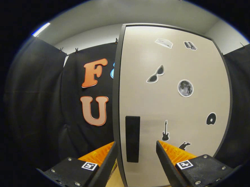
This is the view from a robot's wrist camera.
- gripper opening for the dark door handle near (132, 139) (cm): 3
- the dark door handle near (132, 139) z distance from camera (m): 0.21
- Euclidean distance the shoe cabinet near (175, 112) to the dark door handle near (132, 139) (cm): 12
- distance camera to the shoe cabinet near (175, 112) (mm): 204
